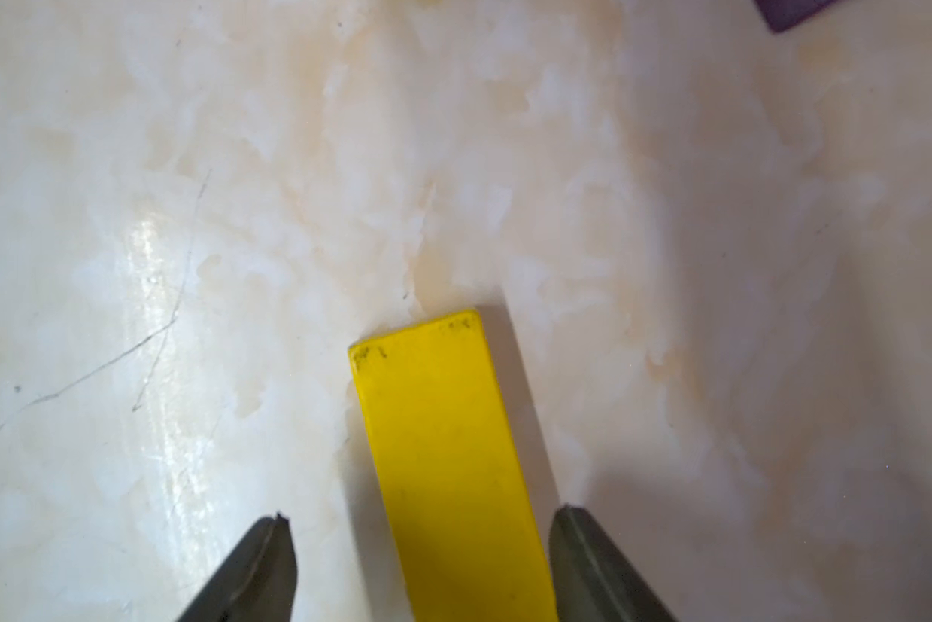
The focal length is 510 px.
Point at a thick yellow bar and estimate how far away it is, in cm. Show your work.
Position in the image: (447, 465)
Endpoints: (397, 547), (531, 512)
Size in pixels = sqrt((531 - 397)**2 + (547 - 512)**2) = 138 px
Physical size ~ 2.9 cm
Depth = focal length * physical size / size in pixels = 510 * 2.9 / 138 = 10.7 cm
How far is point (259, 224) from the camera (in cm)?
12.3
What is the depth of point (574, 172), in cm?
12.4
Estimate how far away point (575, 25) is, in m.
0.126
